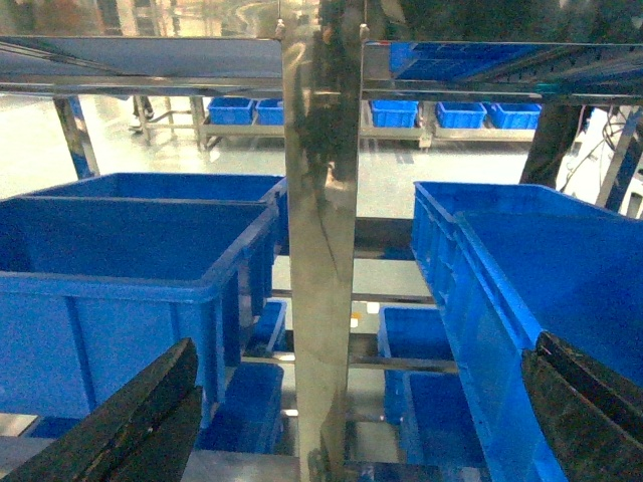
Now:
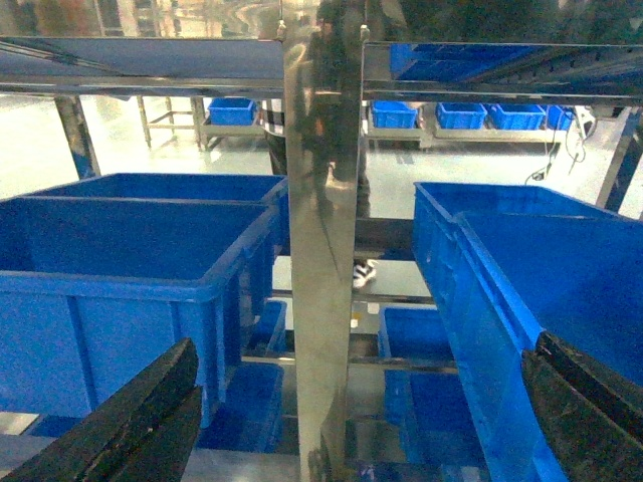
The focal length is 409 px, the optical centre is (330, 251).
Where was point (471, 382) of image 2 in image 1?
[471, 382]
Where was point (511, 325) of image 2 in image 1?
[512, 325]
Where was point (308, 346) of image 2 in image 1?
[308, 347]
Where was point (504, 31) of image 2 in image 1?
[505, 30]
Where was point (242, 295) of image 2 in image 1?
[241, 295]
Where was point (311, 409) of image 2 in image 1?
[311, 410]
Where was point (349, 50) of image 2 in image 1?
[348, 49]
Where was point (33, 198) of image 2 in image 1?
[32, 198]
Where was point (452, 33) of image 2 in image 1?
[452, 32]
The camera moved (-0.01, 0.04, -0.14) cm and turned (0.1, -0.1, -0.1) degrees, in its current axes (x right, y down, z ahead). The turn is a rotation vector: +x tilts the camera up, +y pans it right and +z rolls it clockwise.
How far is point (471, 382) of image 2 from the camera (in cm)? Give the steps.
Same point in image 1: (471, 382)
Lens distortion: small
Without the rotation = (471, 382) rotated by (-0.1, 0.1, 0.1) degrees = (472, 383)
Shift in x = 472 - 471 = 1 px, too small to triangulate
Estimated depth ≈ 47.3 cm
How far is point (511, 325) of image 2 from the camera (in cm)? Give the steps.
Same point in image 1: (512, 325)
Lens distortion: small
Without the rotation = (512, 325) rotated by (-0.1, 0.1, 0.1) degrees = (513, 326)
Shift in x = 513 - 511 = 2 px, too small to triangulate
Estimated depth ≈ 35.8 cm
